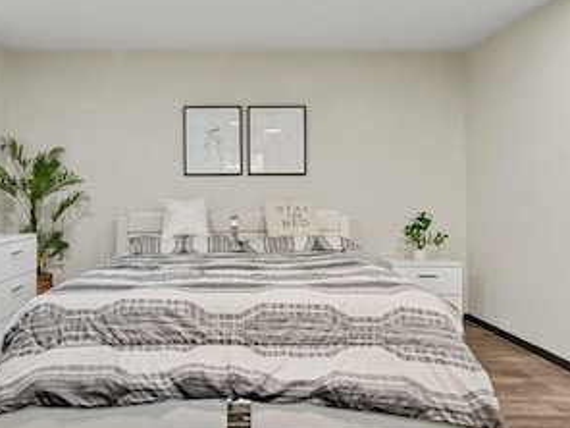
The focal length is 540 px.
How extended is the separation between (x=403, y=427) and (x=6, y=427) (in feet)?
5.34

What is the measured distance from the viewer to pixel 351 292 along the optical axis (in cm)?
264

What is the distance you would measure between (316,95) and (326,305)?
9.51 ft

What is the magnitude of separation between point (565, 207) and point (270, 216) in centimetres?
215

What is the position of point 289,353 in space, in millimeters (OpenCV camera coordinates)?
(9, 608, 2404)

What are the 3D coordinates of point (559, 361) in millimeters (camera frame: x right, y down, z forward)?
(1774, 961, 3779)

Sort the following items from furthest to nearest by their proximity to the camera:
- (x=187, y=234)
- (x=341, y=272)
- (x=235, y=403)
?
1. (x=187, y=234)
2. (x=341, y=272)
3. (x=235, y=403)

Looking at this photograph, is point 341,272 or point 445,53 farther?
point 445,53

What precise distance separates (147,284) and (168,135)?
7.91 feet

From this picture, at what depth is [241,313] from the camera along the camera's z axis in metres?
2.45

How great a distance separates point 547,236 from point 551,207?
0.21 metres

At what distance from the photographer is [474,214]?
5.03 m

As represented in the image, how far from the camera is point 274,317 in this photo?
246 centimetres

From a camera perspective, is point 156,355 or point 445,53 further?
point 445,53

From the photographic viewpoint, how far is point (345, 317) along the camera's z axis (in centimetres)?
248

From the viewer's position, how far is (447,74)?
5128 mm

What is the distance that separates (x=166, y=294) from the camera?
2.48m

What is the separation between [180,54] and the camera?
4814mm

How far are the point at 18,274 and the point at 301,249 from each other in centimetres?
212

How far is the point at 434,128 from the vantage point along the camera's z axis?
202 inches

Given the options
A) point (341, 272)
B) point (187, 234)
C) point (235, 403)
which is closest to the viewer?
point (235, 403)

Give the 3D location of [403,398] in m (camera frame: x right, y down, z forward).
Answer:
(0.47, 0.75, 2.32)
